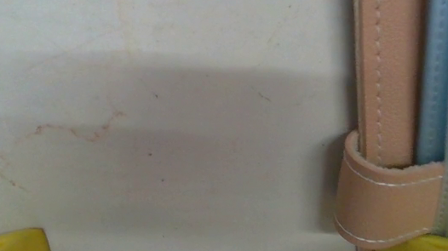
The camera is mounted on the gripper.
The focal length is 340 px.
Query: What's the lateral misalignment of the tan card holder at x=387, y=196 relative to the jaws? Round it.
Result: 4 cm to the right, roughly.
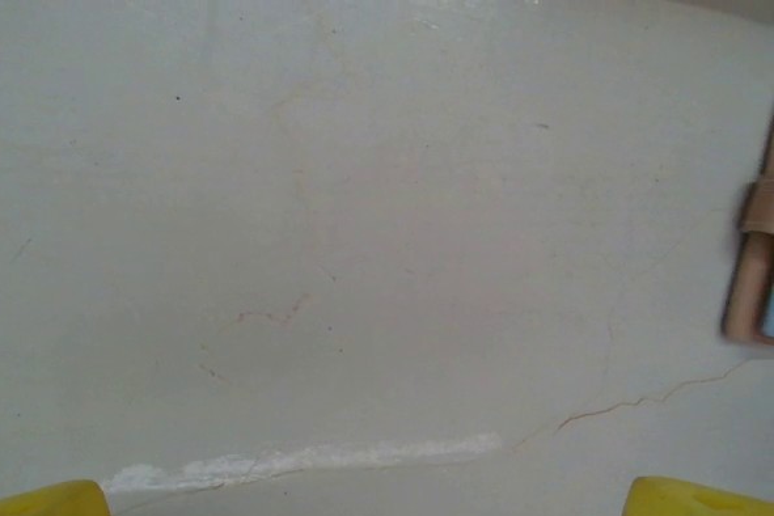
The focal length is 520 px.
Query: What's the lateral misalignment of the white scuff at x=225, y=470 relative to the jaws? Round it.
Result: 4 cm to the left, roughly.
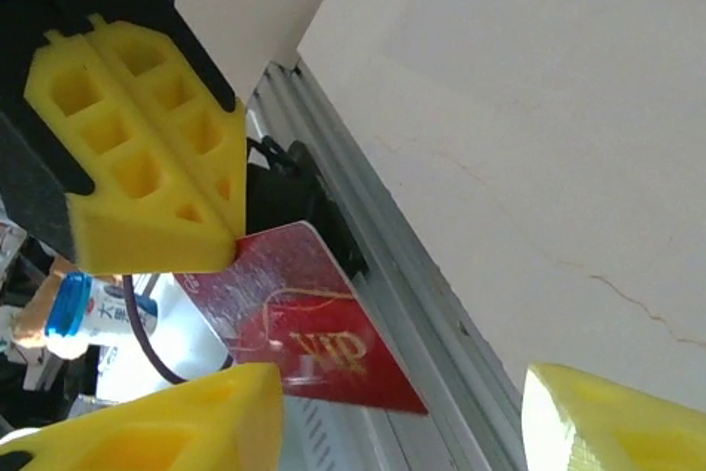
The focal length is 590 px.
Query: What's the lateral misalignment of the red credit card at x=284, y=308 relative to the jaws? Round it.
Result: 3 cm to the left, roughly.
